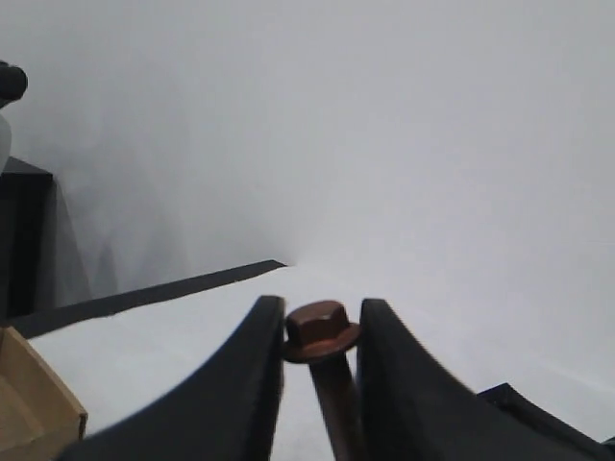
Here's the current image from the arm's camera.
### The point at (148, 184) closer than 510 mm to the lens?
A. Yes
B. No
B.

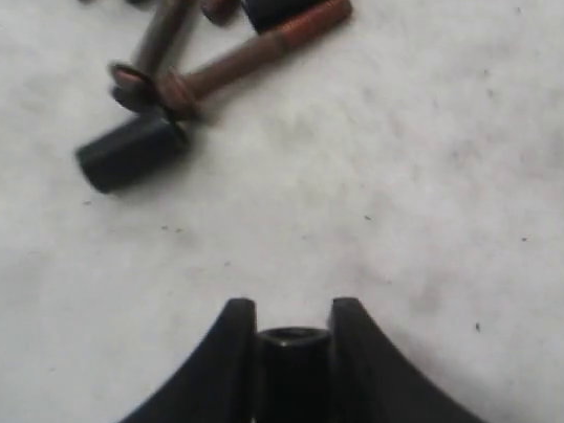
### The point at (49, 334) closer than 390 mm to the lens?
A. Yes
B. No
A.

